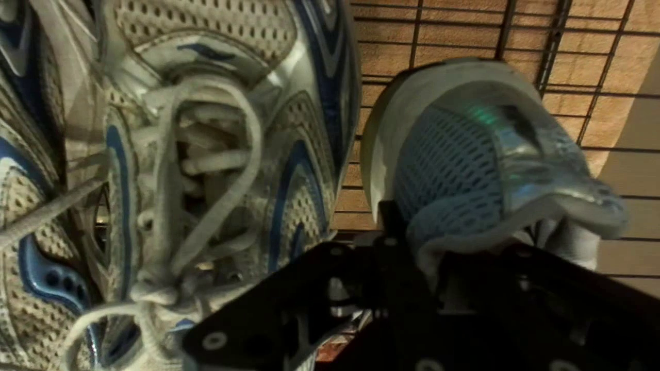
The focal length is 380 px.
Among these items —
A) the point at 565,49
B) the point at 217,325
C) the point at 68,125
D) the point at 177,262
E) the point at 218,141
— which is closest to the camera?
the point at 217,325

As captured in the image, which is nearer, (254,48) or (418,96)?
(254,48)

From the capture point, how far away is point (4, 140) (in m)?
0.14

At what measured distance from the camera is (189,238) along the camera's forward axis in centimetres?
11.8

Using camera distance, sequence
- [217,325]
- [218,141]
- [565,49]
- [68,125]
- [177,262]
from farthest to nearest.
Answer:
[565,49] > [68,125] > [218,141] > [177,262] > [217,325]

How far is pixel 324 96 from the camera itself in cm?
15.1

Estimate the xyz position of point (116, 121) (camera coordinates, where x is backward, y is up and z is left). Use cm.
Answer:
(-13.7, 2.4, 7.8)

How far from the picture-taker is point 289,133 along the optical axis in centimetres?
14.7

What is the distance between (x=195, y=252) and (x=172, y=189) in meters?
0.02

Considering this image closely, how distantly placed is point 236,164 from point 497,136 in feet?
0.29

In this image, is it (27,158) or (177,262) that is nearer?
(177,262)

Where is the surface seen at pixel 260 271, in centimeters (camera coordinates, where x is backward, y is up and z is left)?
(-14.2, -3.2, 2.7)

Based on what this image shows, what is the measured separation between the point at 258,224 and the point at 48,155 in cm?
8.7

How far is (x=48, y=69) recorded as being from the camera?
0.14 metres

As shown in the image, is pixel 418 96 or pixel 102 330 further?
pixel 418 96

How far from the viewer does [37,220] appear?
0.14 meters

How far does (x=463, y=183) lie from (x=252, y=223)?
76mm

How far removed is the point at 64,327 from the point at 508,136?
186mm

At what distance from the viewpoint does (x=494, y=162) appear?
4.68 inches

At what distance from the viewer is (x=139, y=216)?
13.1 centimetres

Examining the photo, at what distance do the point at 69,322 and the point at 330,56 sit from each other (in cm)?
15.4

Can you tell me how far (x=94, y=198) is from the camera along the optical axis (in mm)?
176

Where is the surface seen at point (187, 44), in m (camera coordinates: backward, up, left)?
(-0.129, 0.049, 0.050)
